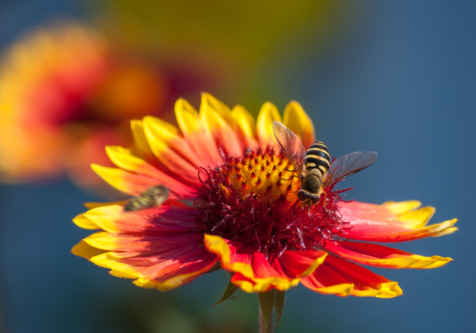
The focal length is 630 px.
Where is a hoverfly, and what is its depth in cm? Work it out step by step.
Position in the image: (317, 164)
Edge pixels: (275, 136), (354, 173)
Apparent span = sqrt((354 - 275)**2 + (173 - 136)**2) = 87 px
Physical span ~ 1.4 cm
Distance = focal length * physical span / apparent span = 630 * 1.4 / 87 = 10.1 cm
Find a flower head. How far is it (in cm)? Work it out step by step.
Position in the image: (244, 210)
Edge pixels: (92, 167), (449, 258)
Apparent span = sqrt((449 - 92)**2 + (258 - 167)**2) = 368 px
Physical span ~ 5.8 cm
Distance = focal length * physical span / apparent span = 630 * 5.8 / 368 = 9.9 cm
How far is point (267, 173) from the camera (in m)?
0.100
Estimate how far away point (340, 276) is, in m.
0.091
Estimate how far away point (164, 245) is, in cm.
9.8
